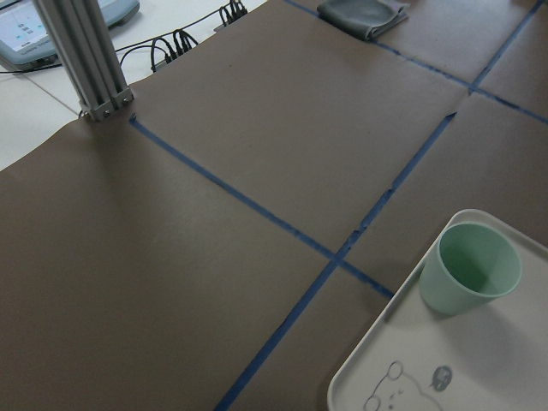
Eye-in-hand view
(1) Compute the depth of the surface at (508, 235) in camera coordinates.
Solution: 461 mm.
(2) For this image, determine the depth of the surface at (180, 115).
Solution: I'd say 557 mm.
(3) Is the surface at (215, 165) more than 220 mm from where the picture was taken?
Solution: yes
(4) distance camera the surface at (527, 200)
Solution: 480 mm.
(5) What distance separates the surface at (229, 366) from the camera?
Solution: The camera is 403 mm from the surface at (229, 366).
